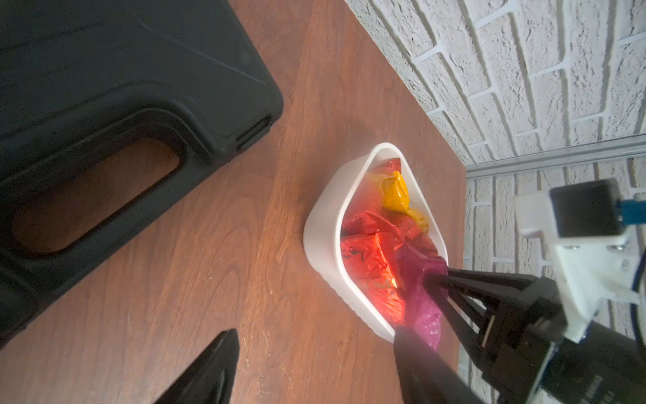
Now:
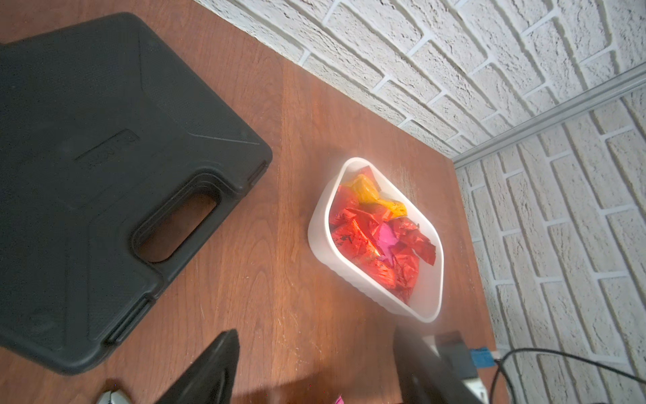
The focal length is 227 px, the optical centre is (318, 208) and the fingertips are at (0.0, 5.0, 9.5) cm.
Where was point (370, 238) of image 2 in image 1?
[389, 262]
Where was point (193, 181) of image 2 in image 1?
[137, 117]
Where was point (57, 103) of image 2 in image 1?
out of view
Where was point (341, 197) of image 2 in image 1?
[362, 194]
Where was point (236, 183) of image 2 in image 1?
[216, 141]
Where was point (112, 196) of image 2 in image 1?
out of view
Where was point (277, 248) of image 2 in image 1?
[260, 241]
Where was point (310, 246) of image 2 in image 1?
[304, 245]
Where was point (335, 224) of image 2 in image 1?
[347, 229]
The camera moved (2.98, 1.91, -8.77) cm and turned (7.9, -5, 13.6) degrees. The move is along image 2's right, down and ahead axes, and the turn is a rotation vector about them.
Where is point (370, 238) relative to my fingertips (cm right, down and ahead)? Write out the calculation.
Match in image 1: (389, 262)
Lens distortion: small
Without the rotation = (389, 262) rotated by (-7.9, 5, -13.6) degrees = (430, 276)
Shift in x = 430 - 370 = 60 px
Pixels from centre = 430 - 318 = 112 px
Depth = (focal length * move right - pixels from centre * move ahead) / shift = (227 * 2.98 - 112 * (-8.77)) / 60 = (676.46 - (-982.24)) / 60 = 1658.7 / 60 = 27.6 cm
Right of the camera ~ 6.4 cm
Down from the camera ~ 3.5 cm
Offset = (right, down, depth) - fingertips = (6.4, 3.5, 27.6) - (0.0, 5.0, 9.5) = (6.4, -1.5, 18.1) cm
Between the fingers? no
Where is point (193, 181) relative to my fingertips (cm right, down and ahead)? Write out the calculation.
Match in image 1: (137, 117)
Lens distortion: small
Without the rotation = (137, 117) rotated by (-7.9, 5, -13.6) degrees = (161, 194)
Shift in x = 161 - 193 = -32 px
Pixels from centre = 161 - 318 = -157 px
Depth = (focal length * move right - pixels from centre * move ahead) / shift = (227 * 2.98 - (-157) * (-8.77)) / (-32) = (676.46 - 1376.89) / (-32) = -700.43 / (-32) = 21.9 cm
Right of the camera ~ -12.0 cm
Down from the camera ~ -2.4 cm
Offset = (right, down, depth) - fingertips = (-12.0, -2.4, 21.9) - (0.0, 5.0, 9.5) = (-12.0, -7.4, 12.4) cm
Between the fingers? no
